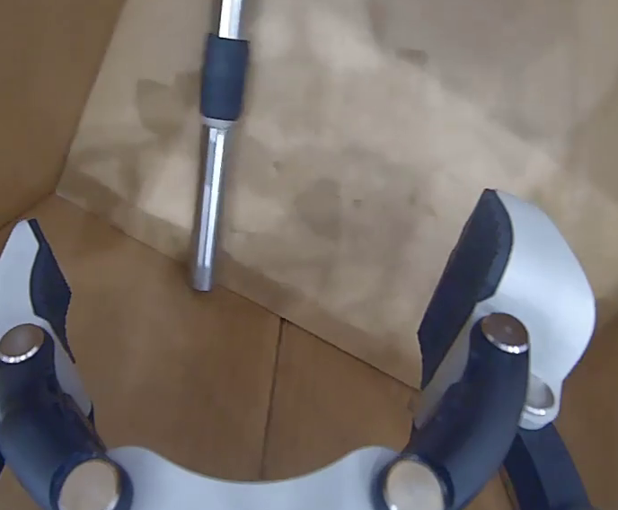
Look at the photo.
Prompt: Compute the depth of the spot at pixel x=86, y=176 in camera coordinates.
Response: 21.3cm

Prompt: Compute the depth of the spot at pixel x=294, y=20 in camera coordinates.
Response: 17.3cm

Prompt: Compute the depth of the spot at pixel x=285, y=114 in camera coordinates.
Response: 19.5cm

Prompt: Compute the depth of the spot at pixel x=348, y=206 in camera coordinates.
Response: 22.0cm

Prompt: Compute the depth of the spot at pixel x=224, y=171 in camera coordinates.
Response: 20.6cm

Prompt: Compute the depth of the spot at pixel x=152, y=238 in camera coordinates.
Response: 23.2cm

